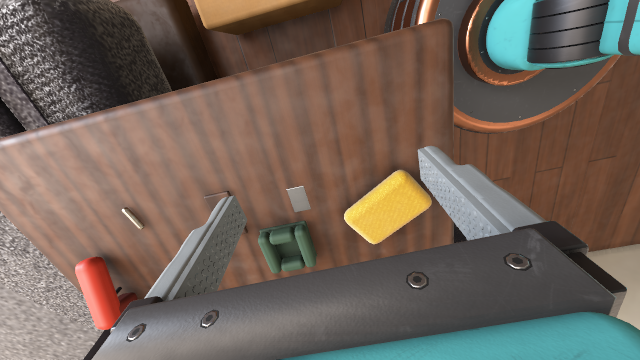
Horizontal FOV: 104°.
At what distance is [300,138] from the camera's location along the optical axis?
0.435 meters

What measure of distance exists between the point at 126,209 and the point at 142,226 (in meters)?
0.045

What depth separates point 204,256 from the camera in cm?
11.3

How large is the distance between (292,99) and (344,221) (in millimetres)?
260

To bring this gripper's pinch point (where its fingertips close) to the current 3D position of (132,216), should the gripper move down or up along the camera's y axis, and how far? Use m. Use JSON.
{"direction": "down", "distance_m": 0.068}

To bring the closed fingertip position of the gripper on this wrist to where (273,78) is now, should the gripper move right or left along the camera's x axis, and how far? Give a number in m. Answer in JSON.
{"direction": "left", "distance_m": 0.076}

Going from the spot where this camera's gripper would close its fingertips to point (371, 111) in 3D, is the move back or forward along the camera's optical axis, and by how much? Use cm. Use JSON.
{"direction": "forward", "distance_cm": 26.1}

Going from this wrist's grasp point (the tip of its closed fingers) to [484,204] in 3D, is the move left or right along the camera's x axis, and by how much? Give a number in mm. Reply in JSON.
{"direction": "right", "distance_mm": 54}

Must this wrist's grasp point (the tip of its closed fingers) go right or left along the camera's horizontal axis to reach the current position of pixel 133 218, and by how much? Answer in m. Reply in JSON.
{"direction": "left", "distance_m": 0.374}

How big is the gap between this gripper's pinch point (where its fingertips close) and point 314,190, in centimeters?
33.0

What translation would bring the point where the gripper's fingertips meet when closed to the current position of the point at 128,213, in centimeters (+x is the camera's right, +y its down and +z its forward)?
(-38.0, 6.1, 34.0)

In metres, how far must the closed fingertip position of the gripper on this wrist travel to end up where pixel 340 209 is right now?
0.356

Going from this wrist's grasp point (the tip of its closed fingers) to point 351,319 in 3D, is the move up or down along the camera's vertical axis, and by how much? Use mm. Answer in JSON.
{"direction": "down", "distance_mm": 24}

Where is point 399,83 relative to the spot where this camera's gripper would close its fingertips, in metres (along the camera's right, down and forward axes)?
(0.121, -0.156, 0.242)

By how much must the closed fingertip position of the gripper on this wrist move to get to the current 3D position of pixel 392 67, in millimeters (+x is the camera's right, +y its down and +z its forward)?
(107, -176, 231)

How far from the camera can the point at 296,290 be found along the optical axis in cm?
6.2

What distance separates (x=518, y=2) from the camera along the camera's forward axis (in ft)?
1.749

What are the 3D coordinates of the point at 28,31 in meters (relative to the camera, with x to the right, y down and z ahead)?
(-0.579, -0.295, 0.498)

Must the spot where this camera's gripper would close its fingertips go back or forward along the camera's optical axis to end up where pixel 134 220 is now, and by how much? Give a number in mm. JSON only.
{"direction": "forward", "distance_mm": 347}
